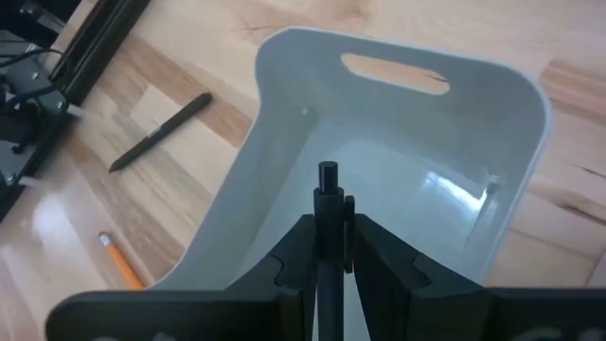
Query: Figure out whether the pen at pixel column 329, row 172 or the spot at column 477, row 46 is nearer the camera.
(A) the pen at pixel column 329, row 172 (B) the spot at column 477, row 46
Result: A
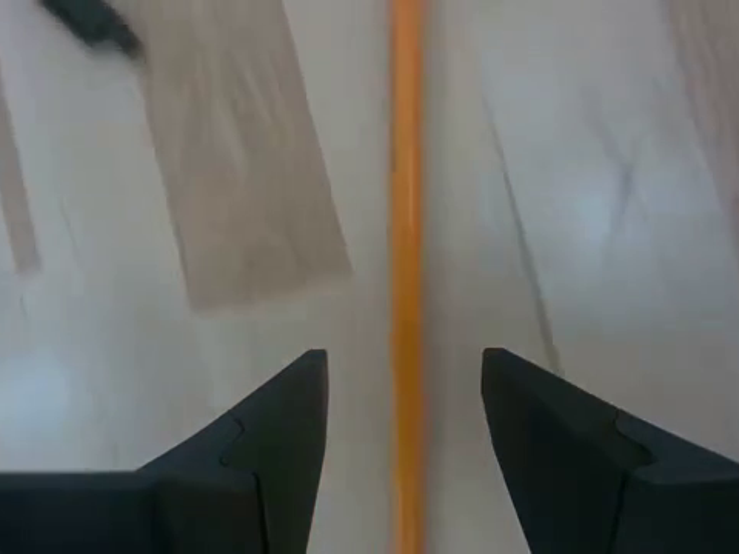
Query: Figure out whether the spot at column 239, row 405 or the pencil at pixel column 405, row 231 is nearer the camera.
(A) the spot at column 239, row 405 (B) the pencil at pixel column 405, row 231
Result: A
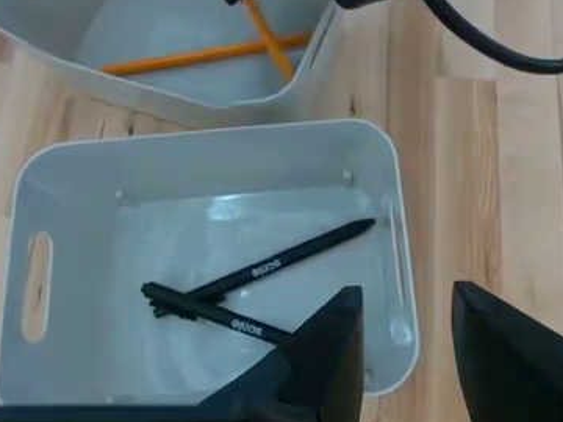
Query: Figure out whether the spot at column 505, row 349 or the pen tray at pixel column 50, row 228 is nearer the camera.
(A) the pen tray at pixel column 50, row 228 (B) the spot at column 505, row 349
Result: B
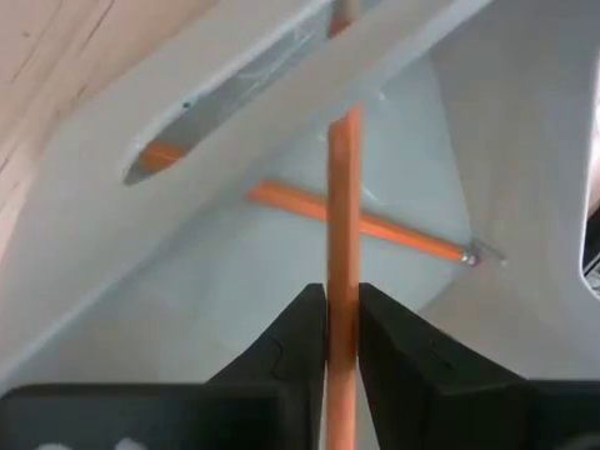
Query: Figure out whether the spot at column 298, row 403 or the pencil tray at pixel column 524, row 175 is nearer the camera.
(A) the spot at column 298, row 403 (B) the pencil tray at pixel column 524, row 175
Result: A
